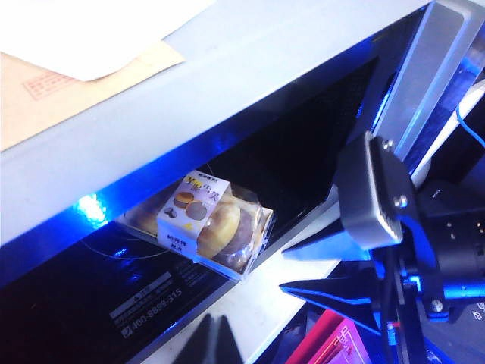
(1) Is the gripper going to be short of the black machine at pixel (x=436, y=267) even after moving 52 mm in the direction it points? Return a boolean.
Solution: True
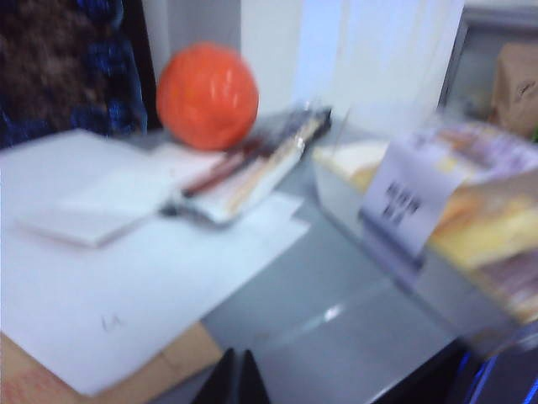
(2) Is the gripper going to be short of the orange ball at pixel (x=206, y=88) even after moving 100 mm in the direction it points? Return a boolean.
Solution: True
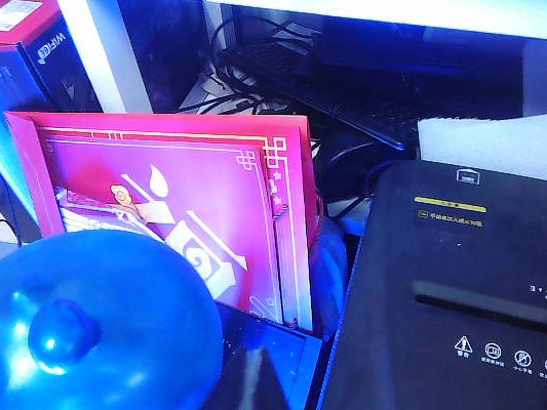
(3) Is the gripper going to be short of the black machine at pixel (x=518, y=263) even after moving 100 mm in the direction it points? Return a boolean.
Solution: True
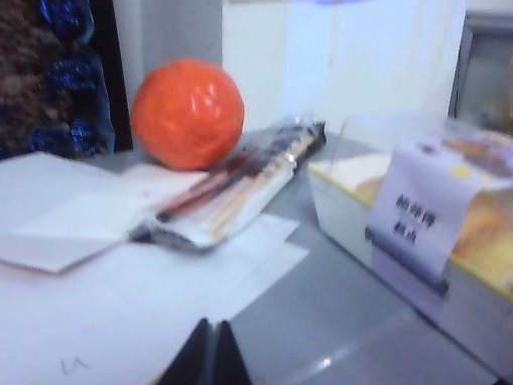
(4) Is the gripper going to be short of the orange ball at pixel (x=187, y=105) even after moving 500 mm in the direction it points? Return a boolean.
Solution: False
